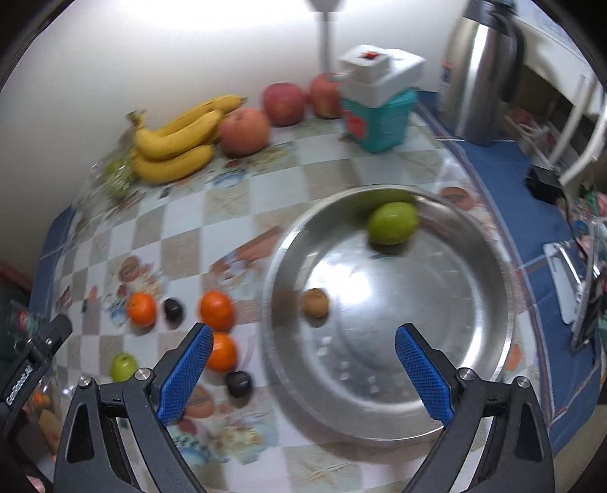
[request] If I'm looking through this camera, how far away is the small brown fruit seen at (315, 302)?
[reply] 18.8 centimeters
[request] What's the camera's distance to the green fruit seen at (393, 223)?
[reply] 19.7 centimeters
[request] From the camera, how far is point (239, 78)?
[reply] 30.1 centimeters
[request] So how far away from us is point (430, 203) in this picture?
[reply] 20.2 centimeters
[request] I'm wondering how far the green fruit seen at (393, 223) is from the white power strip seen at (393, 73).
[reply] 16.3 centimeters
[request] Judge whether point (412, 434) lies more than 8 centimeters away from the camera. (Y/N)
[reply] Y
[request] From the camera, how far is the white power strip seen at (393, 73)?
[reply] 16.8 centimeters
[request] For point (364, 407) and point (217, 296), whose distance to the camera is larger?
[reply] point (217, 296)
